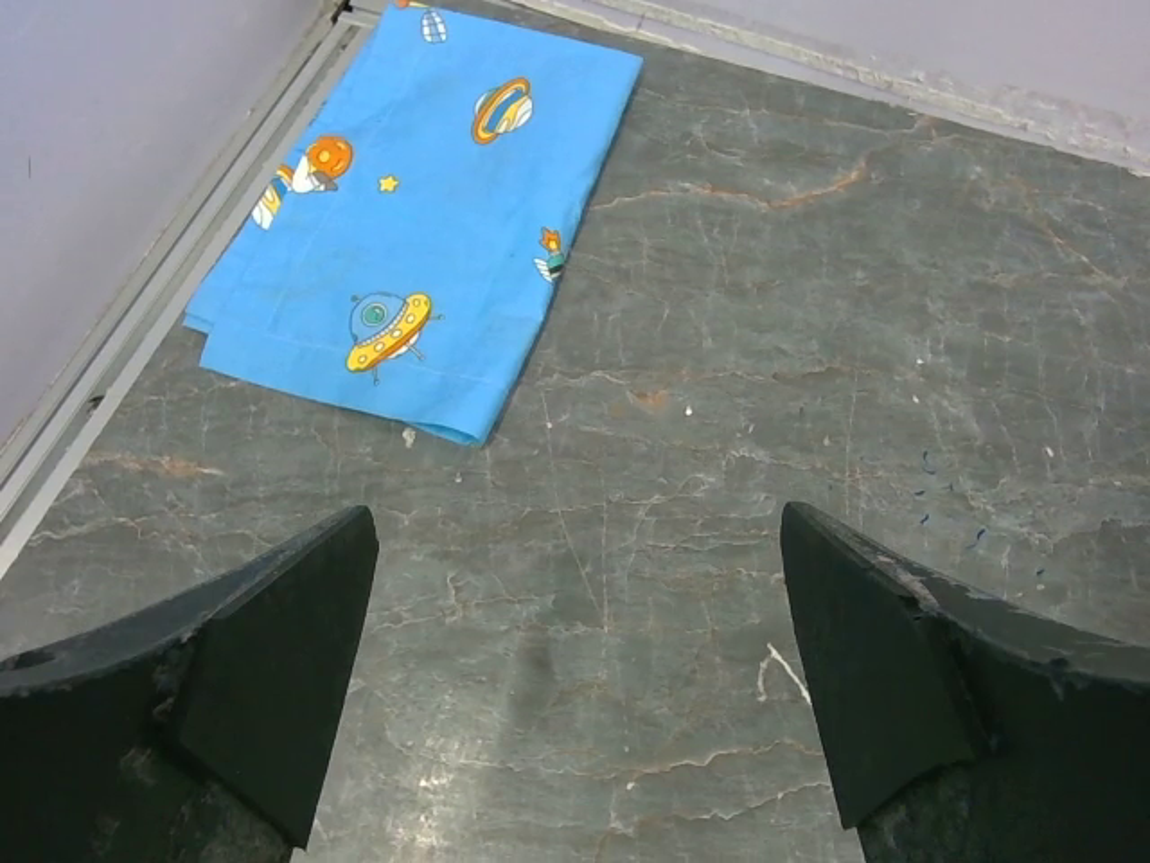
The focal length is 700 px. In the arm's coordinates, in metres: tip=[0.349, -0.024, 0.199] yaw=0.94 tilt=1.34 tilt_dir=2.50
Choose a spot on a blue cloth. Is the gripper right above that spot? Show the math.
Blue cloth: at (385, 279)
Spot straight below the gripper: (558, 655)
Error right in the picture: about -0.096 m
Error up in the picture: about 0.196 m
Picture right, in the arm's axes = (cos(yaw), sin(yaw)) = (cos(0.94), sin(0.94)) = (0.590, 0.808)
Picture up, in the arm's axes = (-sin(yaw), cos(yaw)) = (-0.808, 0.590)
Move = error right * picture right + error up * picture up = -0.096 * (0.590, 0.808) + 0.196 * (-0.808, 0.590) = (-0.215, 0.038) m
Target = tip + move = (0.349, -0.024) + (-0.215, 0.038) = (0.134, 0.014) m
Distance to move = sqrt((-0.215)^2 + 0.038^2) = 0.218 m
Lined up (within 0.02 m)? 0.218 >= 0.02, so no
